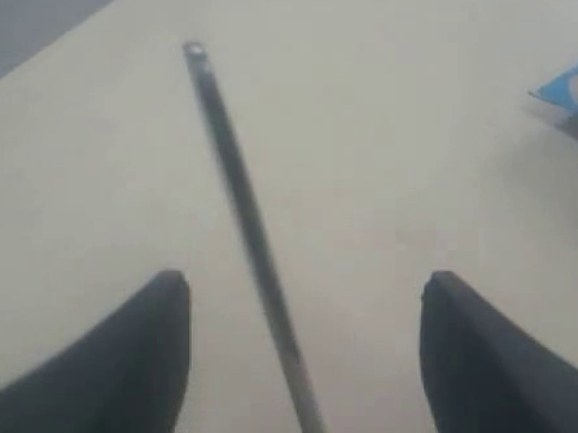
- I wonder if the spot at 91,245 is further away from the camera than the spot at 108,377. Answer in JSON.
- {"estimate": true}
- What's the length of the vector from the spot at 266,355 to the spot at 46,349 (cm)? No need to be exact. Answer in JSON.
- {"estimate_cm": 10}
- Estimate the camera's range to the spot at 266,355. Give it in cm. No need to be exact. Answer in JSON.
- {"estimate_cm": 29}
- what is distance of the spot at 187,179 to the camera
Give it in cm. No need to be exact. Answer in JSON.
- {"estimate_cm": 36}
